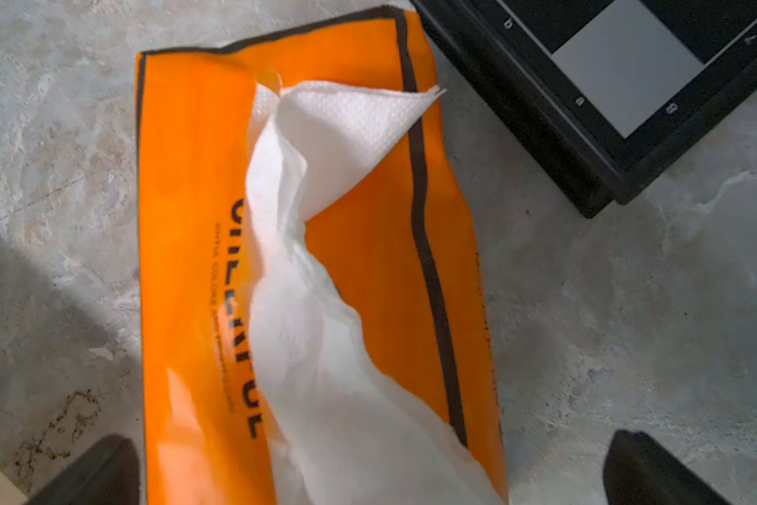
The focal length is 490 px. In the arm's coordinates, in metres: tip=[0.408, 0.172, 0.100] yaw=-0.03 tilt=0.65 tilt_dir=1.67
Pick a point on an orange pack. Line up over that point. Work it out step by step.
Orange pack: pixel (394, 246)
Spot straight below the gripper: (392, 368)
Error right in the picture ~ 0.004 m
Error up in the picture ~ 0.040 m
Picture right, in the arm's axes = (cos(yaw), sin(yaw)) = (cos(-0.03), sin(-0.03)) = (1.000, -0.030)
Picture up, in the arm's axes = (-sin(yaw), cos(yaw)) = (0.030, 1.000)
Move = error right * picture right + error up * picture up = 0.004 * (1.000, -0.030) + 0.040 * (0.030, 1.000) = (0.005, 0.040) m
Target = tip + move = (0.408, 0.172) + (0.005, 0.040) = (0.413, 0.212) m
Distance to move = sqrt(0.005**2 + 0.040**2) = 0.040 m
Lined up already (within 0.02 m)? 0.040 >= 0.02, so no
